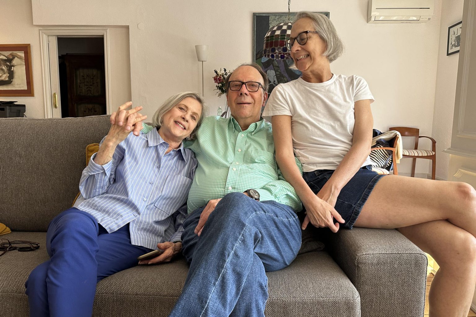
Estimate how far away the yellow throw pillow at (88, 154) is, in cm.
167.4
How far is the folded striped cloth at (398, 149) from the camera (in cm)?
326.0
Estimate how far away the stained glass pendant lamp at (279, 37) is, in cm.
288.7
